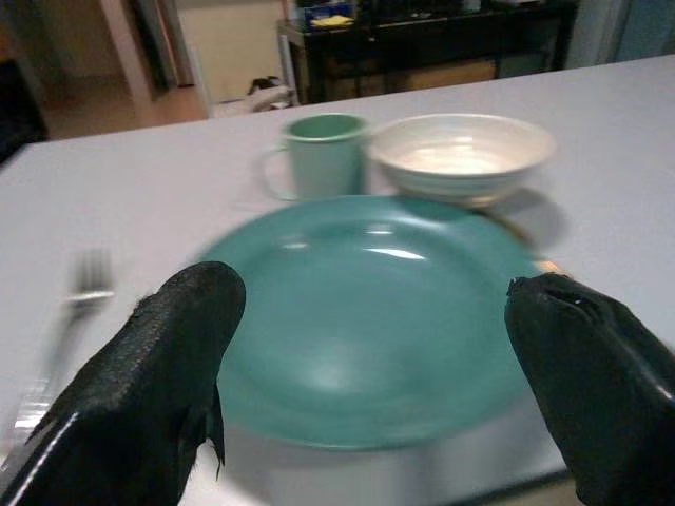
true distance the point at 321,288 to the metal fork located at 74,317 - 7in
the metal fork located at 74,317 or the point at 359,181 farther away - the point at 359,181
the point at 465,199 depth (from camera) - 14in
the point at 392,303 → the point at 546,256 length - 5in
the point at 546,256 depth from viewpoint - 13in
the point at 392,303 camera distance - 11in
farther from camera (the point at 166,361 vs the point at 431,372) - the point at 431,372
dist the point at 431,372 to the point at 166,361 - 8in
